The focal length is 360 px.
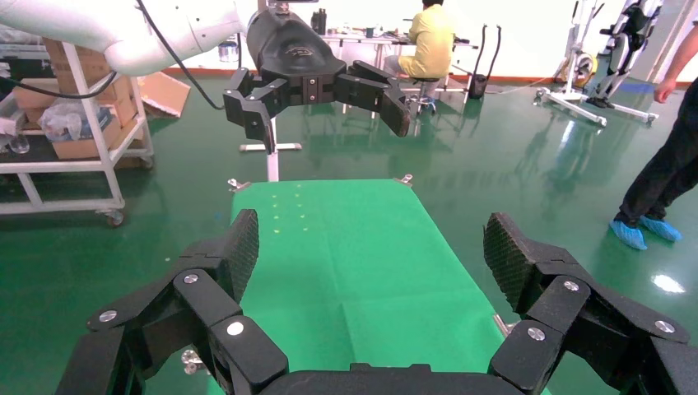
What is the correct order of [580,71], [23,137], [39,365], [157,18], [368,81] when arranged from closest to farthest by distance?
1. [368,81]
2. [157,18]
3. [39,365]
4. [23,137]
5. [580,71]

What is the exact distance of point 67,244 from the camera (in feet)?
5.75

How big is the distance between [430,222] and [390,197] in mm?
177

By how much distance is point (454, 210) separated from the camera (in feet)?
7.98

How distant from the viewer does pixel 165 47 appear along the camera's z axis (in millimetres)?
495

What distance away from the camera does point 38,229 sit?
184.8 cm

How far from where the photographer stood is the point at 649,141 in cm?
344.8

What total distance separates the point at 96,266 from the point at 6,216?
0.80 m

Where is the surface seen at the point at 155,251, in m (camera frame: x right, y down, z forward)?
(-0.950, 0.243, 1.736)

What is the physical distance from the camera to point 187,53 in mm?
535

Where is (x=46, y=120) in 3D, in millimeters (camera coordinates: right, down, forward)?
(-1327, -352, 1547)

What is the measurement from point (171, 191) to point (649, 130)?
14.686 feet

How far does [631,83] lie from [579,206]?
3915 mm

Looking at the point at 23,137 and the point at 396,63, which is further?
the point at 396,63

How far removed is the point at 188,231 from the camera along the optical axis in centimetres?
187.4

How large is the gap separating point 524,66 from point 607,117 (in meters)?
1.34

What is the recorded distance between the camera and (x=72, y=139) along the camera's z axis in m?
1.61

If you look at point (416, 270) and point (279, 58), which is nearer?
point (279, 58)

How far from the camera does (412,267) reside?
920 millimetres

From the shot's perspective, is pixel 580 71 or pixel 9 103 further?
pixel 580 71

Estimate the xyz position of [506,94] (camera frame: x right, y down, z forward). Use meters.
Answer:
(2.023, -1.399, 4.658)

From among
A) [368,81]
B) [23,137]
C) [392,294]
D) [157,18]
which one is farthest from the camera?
[23,137]

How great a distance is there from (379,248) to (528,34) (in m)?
4.84
